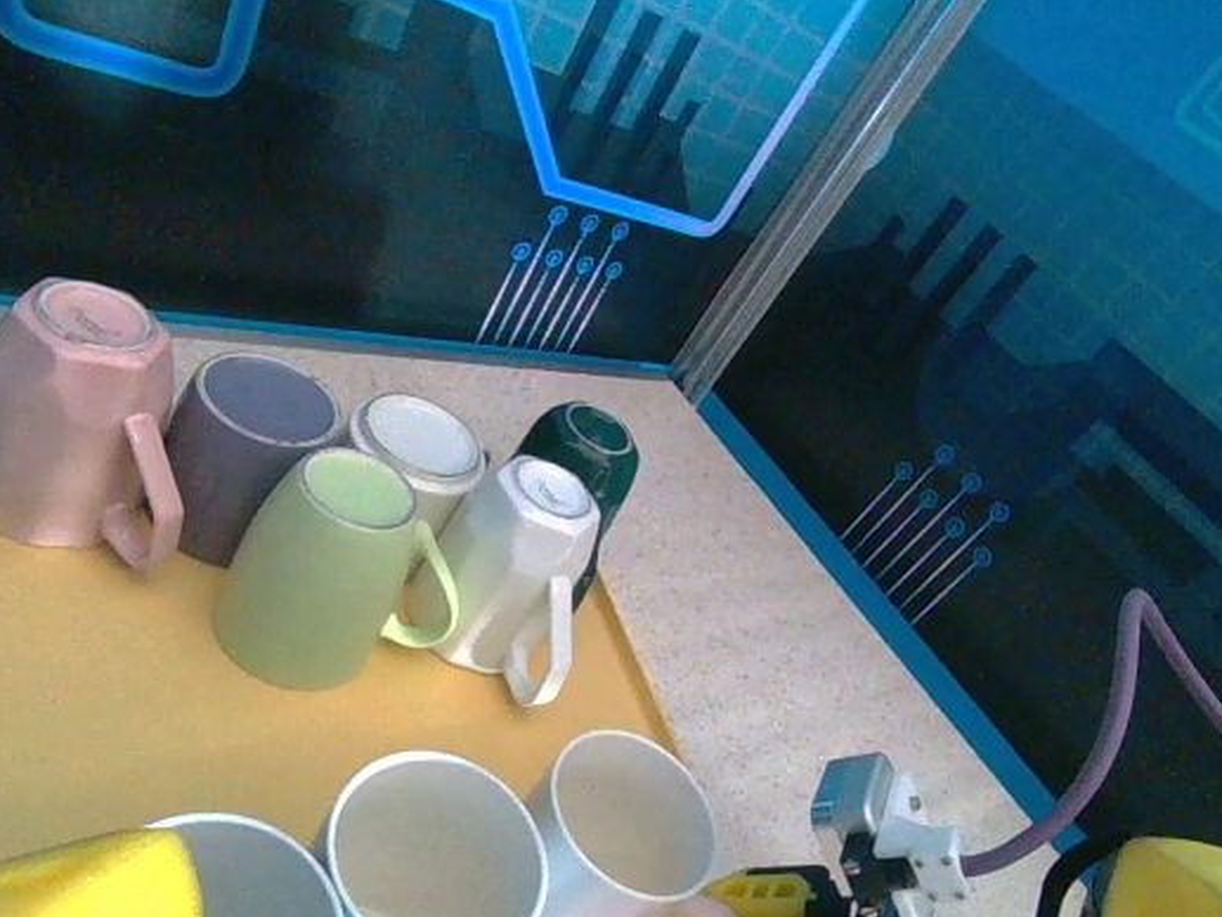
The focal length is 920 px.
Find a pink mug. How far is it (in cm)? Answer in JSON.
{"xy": [72, 400], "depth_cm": 39.5}
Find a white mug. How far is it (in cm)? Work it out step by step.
Pixel: (518, 542)
Edges: (491, 671), (535, 460)
Span in the image = √((535 − 491)² + (671 − 460)²) = 216 px
Physical span ≈ 12.5 cm
Distance from the camera = focal length × physical span ÷ span in the image = 920 × 12.5 ÷ 216 = 53.2 cm
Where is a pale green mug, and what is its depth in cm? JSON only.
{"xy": [329, 549], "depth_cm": 41.4}
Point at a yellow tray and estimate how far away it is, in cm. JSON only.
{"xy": [72, 703], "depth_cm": 39.7}
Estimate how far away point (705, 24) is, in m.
0.708
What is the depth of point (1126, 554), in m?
0.746
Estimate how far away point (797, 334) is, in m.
0.949
